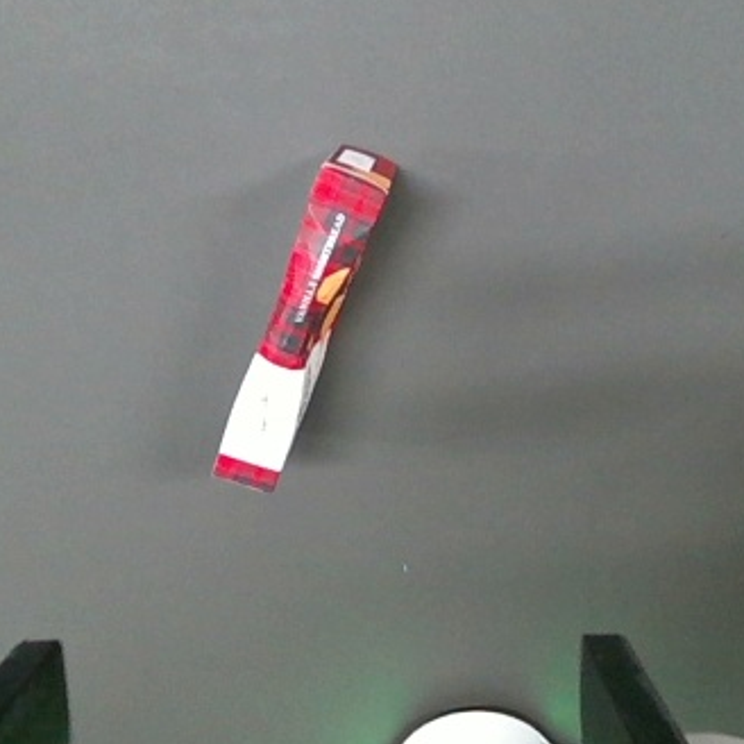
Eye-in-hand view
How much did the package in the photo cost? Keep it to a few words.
Can't tell from the photo.
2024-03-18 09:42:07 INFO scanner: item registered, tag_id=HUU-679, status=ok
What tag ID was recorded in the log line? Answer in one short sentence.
The recorded tag ID is HUU-679.
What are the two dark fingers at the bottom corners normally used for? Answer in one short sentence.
They are normally used for gripping and picking up objects.
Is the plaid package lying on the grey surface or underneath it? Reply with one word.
On
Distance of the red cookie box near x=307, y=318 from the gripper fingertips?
Approx. 387 millimeters.
